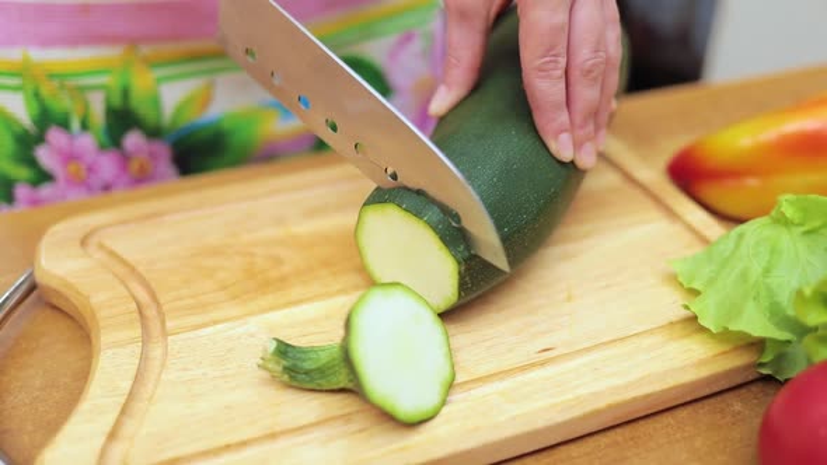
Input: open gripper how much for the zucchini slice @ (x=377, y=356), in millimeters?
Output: 55 millimeters
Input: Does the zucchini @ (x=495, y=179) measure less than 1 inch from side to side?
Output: nope
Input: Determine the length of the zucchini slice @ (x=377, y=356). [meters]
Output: 0.084 meters
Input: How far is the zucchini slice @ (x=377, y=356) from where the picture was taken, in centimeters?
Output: 54.4 centimeters
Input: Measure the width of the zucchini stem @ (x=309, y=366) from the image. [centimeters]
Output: 1.9 centimeters
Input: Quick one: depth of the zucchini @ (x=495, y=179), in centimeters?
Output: 60.6 centimeters
